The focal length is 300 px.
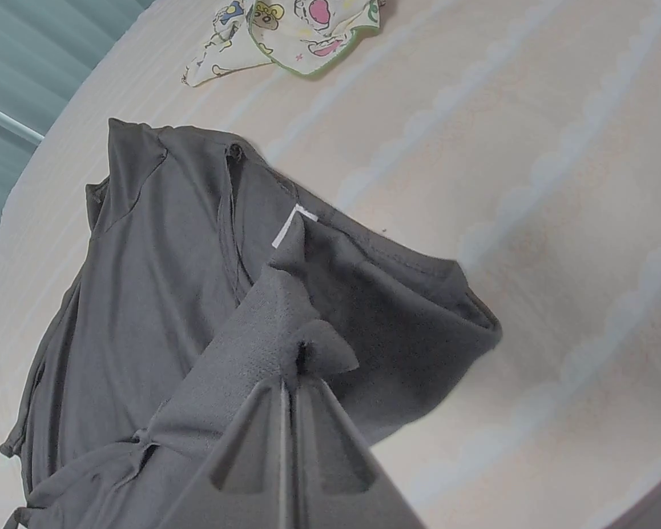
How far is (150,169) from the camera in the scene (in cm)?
27.4

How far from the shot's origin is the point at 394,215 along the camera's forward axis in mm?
170

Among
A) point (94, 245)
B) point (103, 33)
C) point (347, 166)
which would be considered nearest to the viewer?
point (347, 166)

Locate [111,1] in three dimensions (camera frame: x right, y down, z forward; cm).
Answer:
(-92.4, -113.8, 75.5)

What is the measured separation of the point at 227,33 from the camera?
0.271 m

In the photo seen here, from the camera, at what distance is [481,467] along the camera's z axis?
12.1 cm

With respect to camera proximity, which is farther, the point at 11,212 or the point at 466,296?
the point at 11,212

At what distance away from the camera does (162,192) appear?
0.839 feet

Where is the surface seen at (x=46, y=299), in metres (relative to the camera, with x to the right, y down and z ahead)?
(-0.441, 0.071, 0.339)

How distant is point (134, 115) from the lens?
36.9 cm

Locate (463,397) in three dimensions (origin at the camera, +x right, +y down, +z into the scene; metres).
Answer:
(0.064, 0.063, 0.133)

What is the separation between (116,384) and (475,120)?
0.348m

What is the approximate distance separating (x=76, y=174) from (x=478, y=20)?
2.152ft

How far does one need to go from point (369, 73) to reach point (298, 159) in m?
0.089

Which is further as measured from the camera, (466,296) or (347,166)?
(347,166)

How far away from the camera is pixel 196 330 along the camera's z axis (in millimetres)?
196

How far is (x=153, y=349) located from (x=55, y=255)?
353 mm

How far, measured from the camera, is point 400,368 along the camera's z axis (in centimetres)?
14.0

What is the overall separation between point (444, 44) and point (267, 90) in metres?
0.158

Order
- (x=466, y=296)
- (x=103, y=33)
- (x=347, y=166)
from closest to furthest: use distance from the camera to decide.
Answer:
1. (x=466, y=296)
2. (x=347, y=166)
3. (x=103, y=33)

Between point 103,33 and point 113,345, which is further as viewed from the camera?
point 103,33

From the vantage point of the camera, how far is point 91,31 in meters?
0.796

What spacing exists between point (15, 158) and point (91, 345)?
5.533 ft
